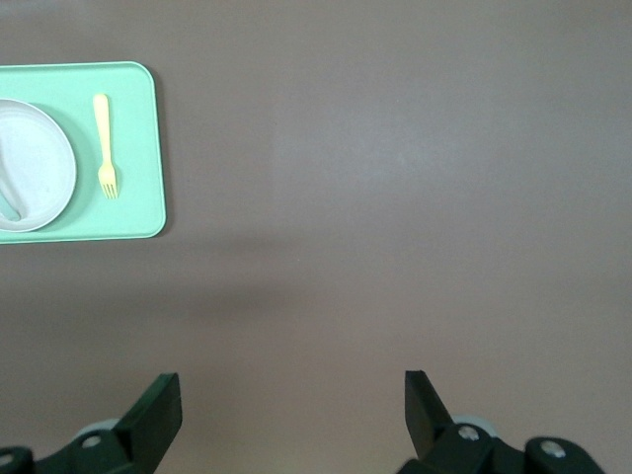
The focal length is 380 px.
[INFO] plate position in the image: (44, 159)
